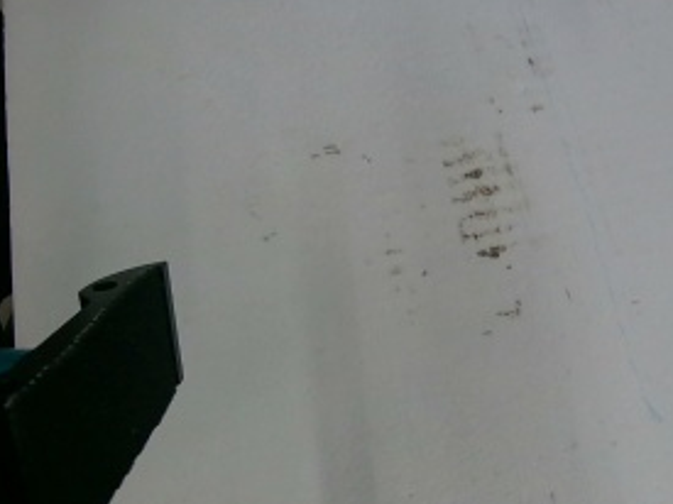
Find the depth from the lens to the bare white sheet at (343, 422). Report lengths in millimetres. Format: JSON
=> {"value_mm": 257}
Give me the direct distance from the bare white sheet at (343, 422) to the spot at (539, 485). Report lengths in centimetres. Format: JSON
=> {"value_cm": 10.2}
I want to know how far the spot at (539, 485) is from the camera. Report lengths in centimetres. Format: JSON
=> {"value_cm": 25.6}
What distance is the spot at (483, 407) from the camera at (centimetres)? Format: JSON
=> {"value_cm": 26.3}
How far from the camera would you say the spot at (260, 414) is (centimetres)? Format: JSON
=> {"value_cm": 25.5}
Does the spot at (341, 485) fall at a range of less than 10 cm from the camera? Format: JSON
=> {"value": false}
